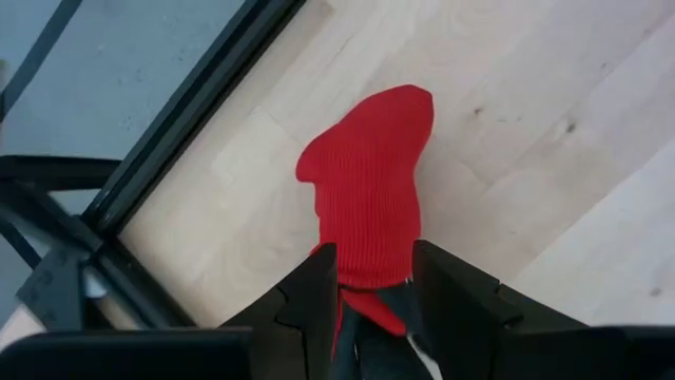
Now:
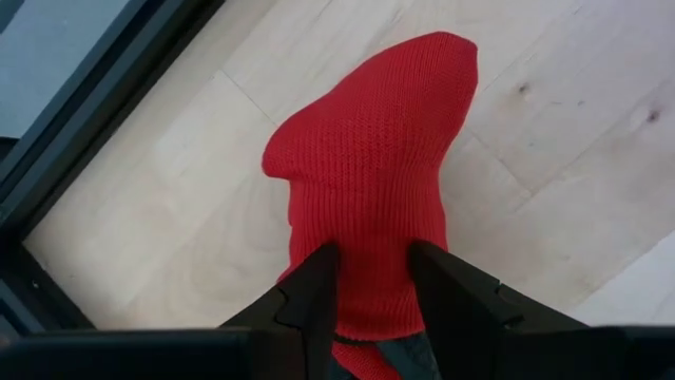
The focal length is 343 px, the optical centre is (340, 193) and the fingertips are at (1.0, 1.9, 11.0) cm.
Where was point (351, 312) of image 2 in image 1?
[357, 267]
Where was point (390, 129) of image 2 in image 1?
[378, 151]
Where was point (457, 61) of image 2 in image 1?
[419, 104]
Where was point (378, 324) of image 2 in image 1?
[374, 277]
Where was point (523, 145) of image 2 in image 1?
[480, 150]
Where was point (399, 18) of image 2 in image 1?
[389, 62]
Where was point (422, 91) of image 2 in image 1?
[396, 123]
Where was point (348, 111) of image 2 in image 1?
[351, 137]
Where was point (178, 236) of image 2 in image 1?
[231, 228]
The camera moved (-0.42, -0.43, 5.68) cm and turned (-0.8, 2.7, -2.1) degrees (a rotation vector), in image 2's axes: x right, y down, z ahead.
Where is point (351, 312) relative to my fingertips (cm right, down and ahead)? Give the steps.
In image 1: (357, 267)
Lens distortion: small
Corrected for the turn = (357, 267) rotated by (0.8, -2.7, 2.1) degrees = (338, 262)
Shift in y = 262 - 312 = -50 px
Pixels from centre = 262 - 193 = 69 px
Depth = (focal length × move down - pixels from centre × move ahead) / shift = (343 × (-0.43) - 69 × 5.68) / (-50) = (-147.49 - 391.92) / (-50) = -539.41 / (-50) = 10.8 cm
Right of the camera = (x - centre x) × depth / focal length = (351 - 340) × 10.8 / 343 = 0.3 cm
Down from the camera = (y - centre y) × depth / focal length = (312 - 193) × 10.8 / 343 = 3.7 cm
From the fingertips = (right, down, depth) - fingertips = (0.3, 3.7, 10.8) - (1.0, 1.9, 11.0) = (-0.7, 1.8, -0.2) cm
Would the fingertips close on that exact spot? maybe
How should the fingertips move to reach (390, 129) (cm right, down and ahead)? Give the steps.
In image 1: (378, 151)
Lens distortion: small
Corrected for the turn = (378, 151) rotated by (0.8, -2.7, 2.1) degrees = (363, 147)
Shift in x = 363 - 390 = -27 px
Pixels from centre = 363 - 340 = 23 px
Depth = (focal length × move right - pixels from centre × move ahead) / shift = (343 × (-0.42) - 23 × 5.68) / (-27) = (-144.06 - 130.64) / (-27) = -274.7 / (-27) = 10.2 cm
Right of the camera = (x - centre x) × depth / focal length = (390 - 340) × 10.2 / 343 = 1.5 cm
Down from the camera = (y - centre y) × depth / focal length = (129 - 193) × 10.2 / 343 = -1.9 cm
From the fingertips = (right, down, depth) - fingertips = (1.5, -1.9, 10.2) - (1.0, 1.9, 11.0) = (0.5, -3.8, -0.8) cm
Would the fingertips close on that exact spot? no
